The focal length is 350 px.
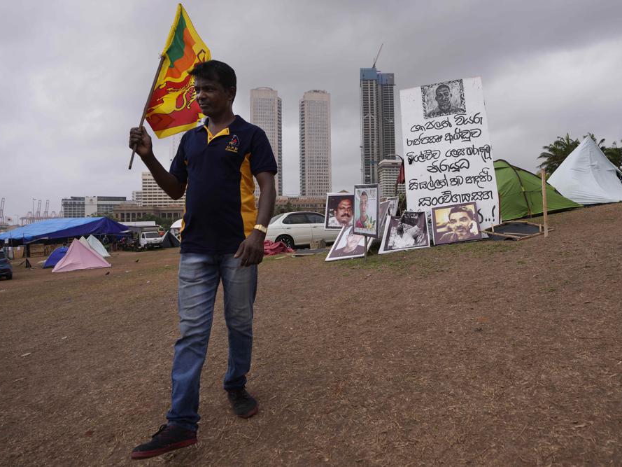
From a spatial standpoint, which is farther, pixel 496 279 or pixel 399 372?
pixel 496 279

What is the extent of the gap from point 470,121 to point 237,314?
7.35 m

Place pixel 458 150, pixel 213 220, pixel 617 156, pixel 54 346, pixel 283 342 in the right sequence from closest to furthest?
pixel 213 220
pixel 283 342
pixel 54 346
pixel 458 150
pixel 617 156

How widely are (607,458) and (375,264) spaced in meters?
4.89

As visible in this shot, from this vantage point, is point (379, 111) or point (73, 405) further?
point (379, 111)

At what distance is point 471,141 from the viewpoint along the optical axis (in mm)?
7438

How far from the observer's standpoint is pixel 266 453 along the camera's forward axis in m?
1.64

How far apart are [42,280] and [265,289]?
9214 mm

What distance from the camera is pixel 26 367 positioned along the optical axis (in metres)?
3.09

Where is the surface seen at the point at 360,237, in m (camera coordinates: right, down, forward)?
(1.07, 0.09, 7.57)

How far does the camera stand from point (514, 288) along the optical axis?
12.1ft

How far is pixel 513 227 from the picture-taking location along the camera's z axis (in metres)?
7.07

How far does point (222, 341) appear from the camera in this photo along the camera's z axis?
321 cm

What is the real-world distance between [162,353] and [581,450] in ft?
9.54

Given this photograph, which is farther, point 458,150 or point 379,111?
point 379,111

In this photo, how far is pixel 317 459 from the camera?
1569mm

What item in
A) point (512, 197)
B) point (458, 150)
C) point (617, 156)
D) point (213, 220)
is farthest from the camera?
point (617, 156)

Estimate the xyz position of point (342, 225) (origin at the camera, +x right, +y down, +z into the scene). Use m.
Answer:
(0.84, -0.21, 9.33)

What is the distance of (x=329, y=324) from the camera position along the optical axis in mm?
3360

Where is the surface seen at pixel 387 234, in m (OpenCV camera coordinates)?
(1.61, 0.03, 7.41)

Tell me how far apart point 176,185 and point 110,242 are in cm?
3286

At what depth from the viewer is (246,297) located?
1.87 meters

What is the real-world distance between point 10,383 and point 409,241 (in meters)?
6.34
